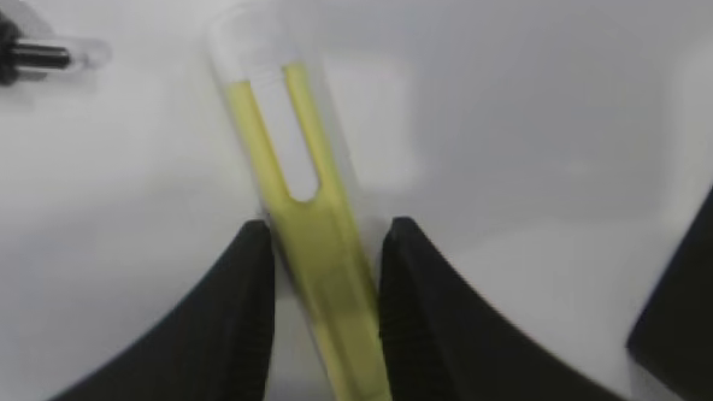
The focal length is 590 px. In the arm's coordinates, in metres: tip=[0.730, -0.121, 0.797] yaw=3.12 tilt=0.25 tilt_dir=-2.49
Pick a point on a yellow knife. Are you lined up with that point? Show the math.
Yellow knife: pixel (310, 246)
Where the gripper would land: (324, 237)
Error right in the picture ~ -0.004 m
Error up in the picture ~ -0.001 m
Picture right, in the arm's axes = (cos(yaw), sin(yaw)) = (cos(3.12), sin(3.12)) = (-1.000, 0.022)
Picture up, in the arm's axes = (-sin(yaw), cos(yaw)) = (-0.022, -1.000)
Move = error right * picture right + error up * picture up = -0.004 * (-1.000, 0.022) + (-0.001) * (-0.022, -1.000) = (0.004, 0.001) m
New position = tip + move = (0.730, -0.121) + (0.004, 0.001) = (0.734, -0.120) m
Length of the move = sqrt(0.004**2 + 0.001**2) = 0.004 m
Lined up (within 0.02 m)? 0.004 < 0.02, so yes
